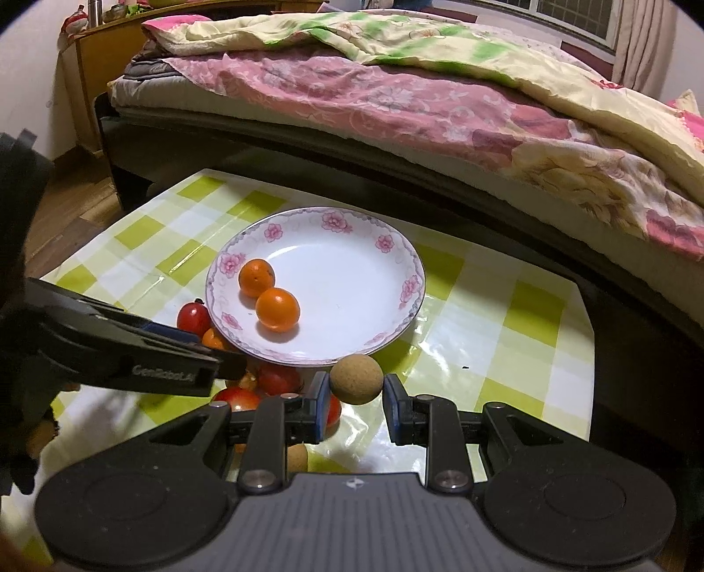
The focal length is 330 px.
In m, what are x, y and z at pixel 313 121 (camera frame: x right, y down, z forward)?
(-0.045, -0.197, 0.310)

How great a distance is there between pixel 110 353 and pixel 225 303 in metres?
0.17

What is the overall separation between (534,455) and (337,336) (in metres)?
0.21

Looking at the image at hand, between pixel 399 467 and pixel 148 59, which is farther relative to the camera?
pixel 148 59

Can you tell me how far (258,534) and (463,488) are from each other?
0.04m

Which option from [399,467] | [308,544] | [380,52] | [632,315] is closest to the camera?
[308,544]

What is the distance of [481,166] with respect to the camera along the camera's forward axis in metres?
0.26

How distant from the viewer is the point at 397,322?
0.806 feet

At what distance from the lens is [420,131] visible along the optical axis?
10.26 inches

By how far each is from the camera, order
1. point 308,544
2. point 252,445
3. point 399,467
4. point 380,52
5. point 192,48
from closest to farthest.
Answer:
point 308,544 → point 252,445 → point 399,467 → point 380,52 → point 192,48

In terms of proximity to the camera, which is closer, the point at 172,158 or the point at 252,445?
the point at 252,445

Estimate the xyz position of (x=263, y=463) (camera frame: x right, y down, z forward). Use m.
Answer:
(-0.020, 0.034, 0.062)

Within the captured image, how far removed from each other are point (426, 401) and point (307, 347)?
164mm

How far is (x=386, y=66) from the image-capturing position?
0.30m

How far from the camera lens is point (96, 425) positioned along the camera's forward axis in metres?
0.19

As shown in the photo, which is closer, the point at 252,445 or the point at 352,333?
the point at 252,445

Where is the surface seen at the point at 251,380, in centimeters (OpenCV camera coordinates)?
(-7.6, 5.5, 22.6)

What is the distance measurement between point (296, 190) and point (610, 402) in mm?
449

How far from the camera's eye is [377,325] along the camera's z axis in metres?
0.26

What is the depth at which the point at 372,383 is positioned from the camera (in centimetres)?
14.0

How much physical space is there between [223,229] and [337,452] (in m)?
0.28

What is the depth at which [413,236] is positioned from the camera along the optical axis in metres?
0.34

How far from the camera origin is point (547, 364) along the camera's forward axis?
0.822 feet
